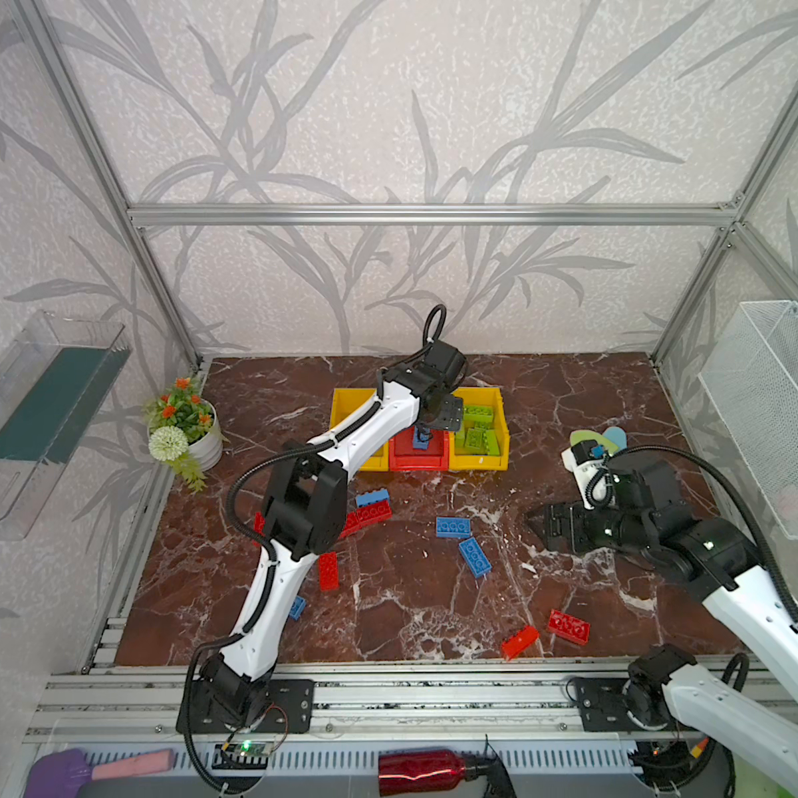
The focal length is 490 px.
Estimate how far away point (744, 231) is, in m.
0.942
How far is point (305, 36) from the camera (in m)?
0.758
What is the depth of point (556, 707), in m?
0.762
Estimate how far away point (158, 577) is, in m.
0.883
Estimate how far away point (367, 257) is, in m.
1.064
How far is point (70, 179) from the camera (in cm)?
83.0
